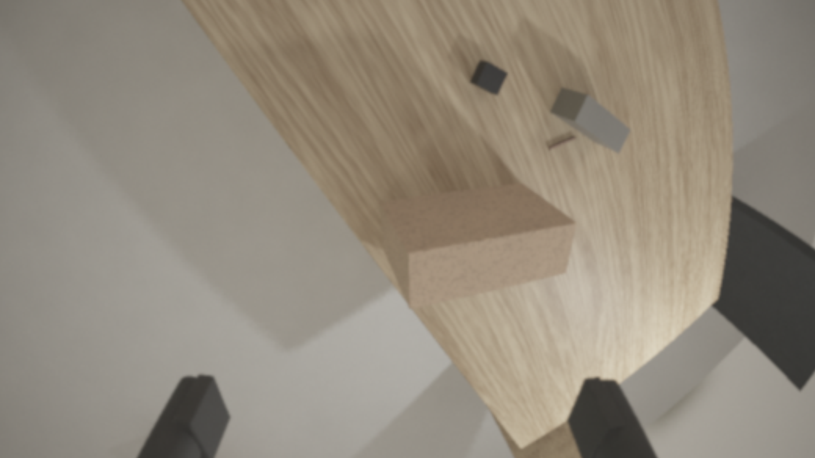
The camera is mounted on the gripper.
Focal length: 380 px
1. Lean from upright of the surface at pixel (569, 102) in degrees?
0°
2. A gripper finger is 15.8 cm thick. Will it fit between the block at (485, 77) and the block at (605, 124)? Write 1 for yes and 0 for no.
0
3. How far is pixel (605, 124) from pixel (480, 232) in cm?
23.1 cm
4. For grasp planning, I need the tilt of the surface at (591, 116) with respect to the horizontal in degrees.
0°
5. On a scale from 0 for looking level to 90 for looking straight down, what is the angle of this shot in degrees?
58°
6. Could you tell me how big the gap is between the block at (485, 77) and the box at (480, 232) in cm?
12.1 cm
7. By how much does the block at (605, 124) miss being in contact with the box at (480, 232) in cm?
10.2 cm
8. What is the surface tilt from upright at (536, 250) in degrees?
90°
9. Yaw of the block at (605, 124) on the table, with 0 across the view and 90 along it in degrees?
25°
